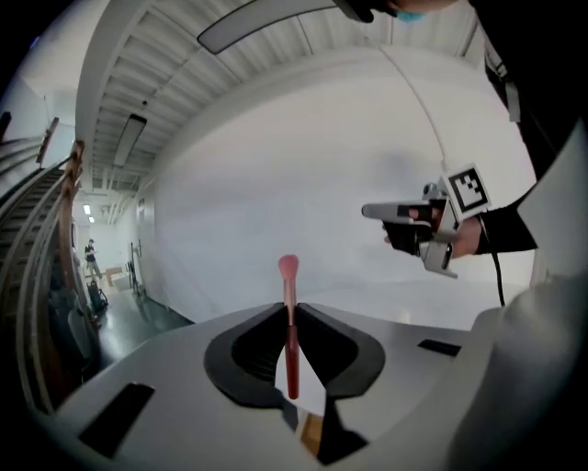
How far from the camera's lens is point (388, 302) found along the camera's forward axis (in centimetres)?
53.9

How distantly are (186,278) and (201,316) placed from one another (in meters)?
0.432

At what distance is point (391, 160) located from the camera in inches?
21.61

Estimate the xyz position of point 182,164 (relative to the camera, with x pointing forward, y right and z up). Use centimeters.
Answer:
(115.4, -117.0, 76.9)

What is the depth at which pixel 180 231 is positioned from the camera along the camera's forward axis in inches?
46.88

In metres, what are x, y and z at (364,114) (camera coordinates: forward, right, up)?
(0.563, 0.396, 0.667)

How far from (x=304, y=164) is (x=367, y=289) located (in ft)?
2.425

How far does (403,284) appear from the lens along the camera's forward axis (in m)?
0.554

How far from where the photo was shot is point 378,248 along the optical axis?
24.05 inches

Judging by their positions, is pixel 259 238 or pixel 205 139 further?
pixel 205 139

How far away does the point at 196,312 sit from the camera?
120.3 centimetres

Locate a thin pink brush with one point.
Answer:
(288, 269)

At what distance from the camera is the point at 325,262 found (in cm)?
71.2

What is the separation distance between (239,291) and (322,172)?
95.5cm

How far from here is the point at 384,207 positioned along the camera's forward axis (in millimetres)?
188

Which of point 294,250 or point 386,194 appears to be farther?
point 294,250

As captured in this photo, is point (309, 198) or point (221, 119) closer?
point (309, 198)

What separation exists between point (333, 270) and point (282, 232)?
1.152ft
